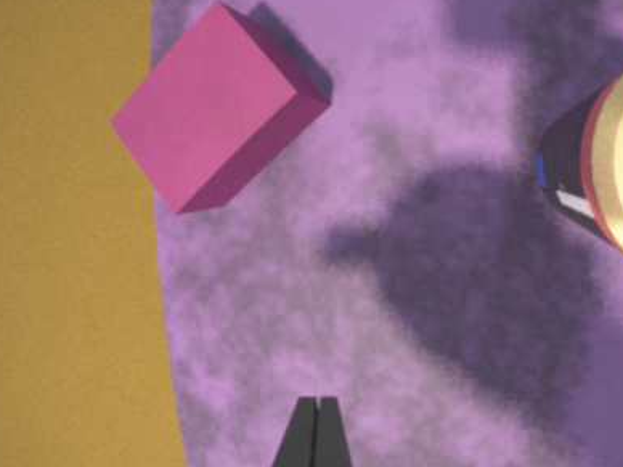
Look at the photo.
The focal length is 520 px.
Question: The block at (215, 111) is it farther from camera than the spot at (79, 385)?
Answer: no

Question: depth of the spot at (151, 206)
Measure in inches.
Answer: 47.1

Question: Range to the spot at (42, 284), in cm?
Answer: 136.3

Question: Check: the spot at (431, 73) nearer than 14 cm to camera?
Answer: no

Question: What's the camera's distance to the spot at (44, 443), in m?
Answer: 1.479

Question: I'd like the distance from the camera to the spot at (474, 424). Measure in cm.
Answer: 24.3

